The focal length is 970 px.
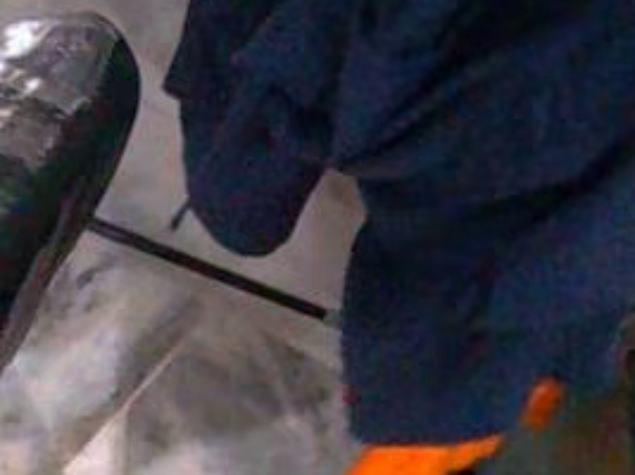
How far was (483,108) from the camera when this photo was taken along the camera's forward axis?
426 mm

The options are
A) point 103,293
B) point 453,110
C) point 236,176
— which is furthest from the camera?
point 103,293

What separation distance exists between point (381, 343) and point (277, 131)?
12.9cm

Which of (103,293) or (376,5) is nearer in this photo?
(376,5)

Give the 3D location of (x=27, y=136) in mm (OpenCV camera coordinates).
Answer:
(-22, -7, 71)

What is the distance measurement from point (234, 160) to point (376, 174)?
0.143 m

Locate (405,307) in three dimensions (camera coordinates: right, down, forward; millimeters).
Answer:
(43, 35, 480)

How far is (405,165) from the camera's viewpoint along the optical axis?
45.6 centimetres

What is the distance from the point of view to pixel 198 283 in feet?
3.608

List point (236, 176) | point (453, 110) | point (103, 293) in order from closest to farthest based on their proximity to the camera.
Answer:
point (453, 110)
point (236, 176)
point (103, 293)

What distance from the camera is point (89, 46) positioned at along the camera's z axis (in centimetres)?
8.4

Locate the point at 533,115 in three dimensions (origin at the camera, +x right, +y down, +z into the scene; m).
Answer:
(0.093, -0.053, 0.415)

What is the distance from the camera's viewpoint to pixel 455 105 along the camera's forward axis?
0.433 meters

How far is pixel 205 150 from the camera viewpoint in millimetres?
612

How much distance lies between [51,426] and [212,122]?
42.8 centimetres

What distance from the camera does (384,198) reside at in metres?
0.482

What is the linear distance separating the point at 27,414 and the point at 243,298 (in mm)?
304

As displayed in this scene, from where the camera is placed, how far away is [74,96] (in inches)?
3.05

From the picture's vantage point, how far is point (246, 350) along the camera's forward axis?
1063mm

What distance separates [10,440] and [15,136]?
2.823 feet

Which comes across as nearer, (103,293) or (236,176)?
(236,176)

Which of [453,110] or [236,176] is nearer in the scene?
[453,110]

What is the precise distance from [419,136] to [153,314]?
2.126 feet
